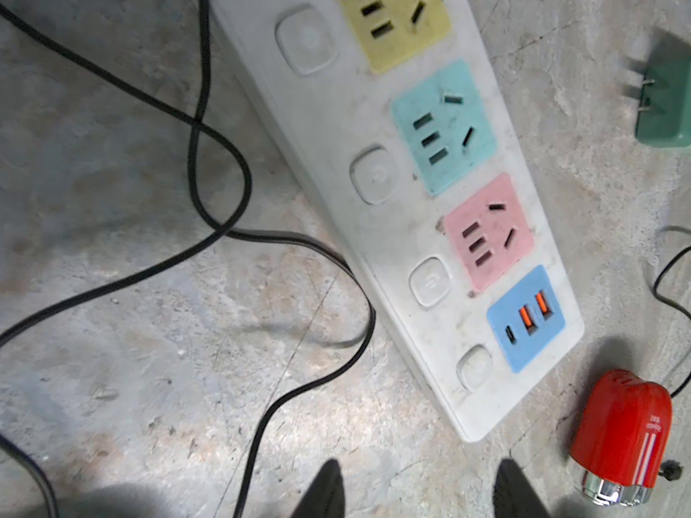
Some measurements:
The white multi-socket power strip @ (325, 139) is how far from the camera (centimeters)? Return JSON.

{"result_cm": 12.7}

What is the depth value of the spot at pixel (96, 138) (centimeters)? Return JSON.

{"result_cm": 13.9}

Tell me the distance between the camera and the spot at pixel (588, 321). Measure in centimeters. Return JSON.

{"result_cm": 21.6}

